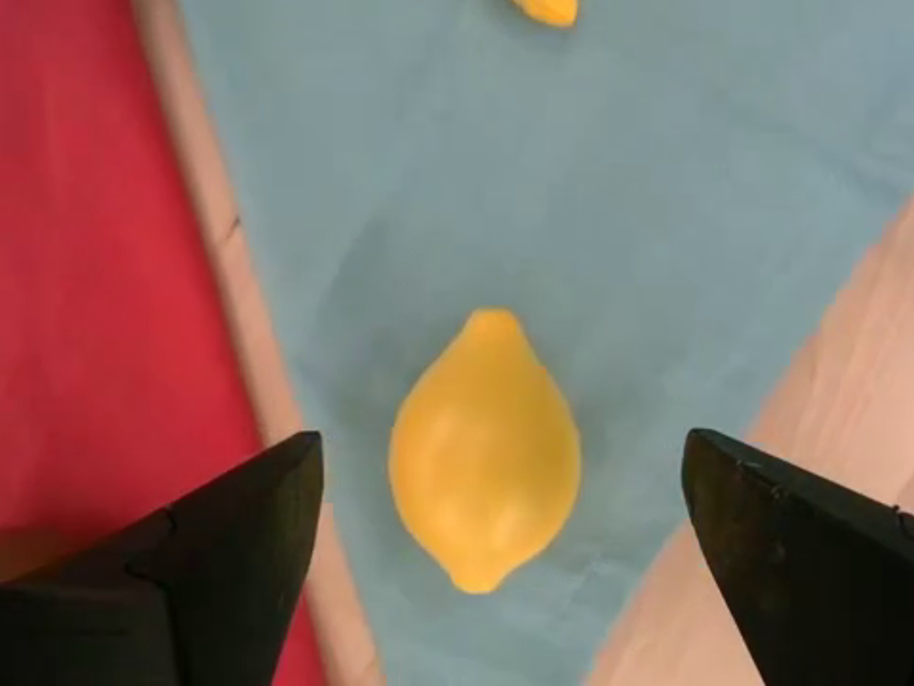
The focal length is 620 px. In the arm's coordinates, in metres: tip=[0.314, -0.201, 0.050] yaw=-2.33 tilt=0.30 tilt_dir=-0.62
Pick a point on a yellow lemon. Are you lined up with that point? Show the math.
Yellow lemon: at (482, 452)
Where the gripper would land: (483, 437)
Error right in the image ≈ -0.001 m
Error up in the image ≈ -0.004 m
Image right, in the arm's axes = (cos(yaw), sin(yaw)) = (cos(-2.33), sin(-2.33)) = (-0.688, -0.725)
Image up, in the arm's axes = (-sin(yaw), cos(yaw)) = (0.725, -0.688)
Move = error right * image right + error up * image up = -0.001 * (-0.688, -0.725) + (-0.004) * (0.725, -0.688) = (-0.002, 0.003) m
Target = tip + move = (0.314, -0.201) + (-0.002, 0.003) = (0.312, -0.198) m
Length of the move = sqrt((-0.002)^2 + 0.003^2) = 0.004 m
Lined up (within 0.02 m)? 0.004 < 0.02, so yes
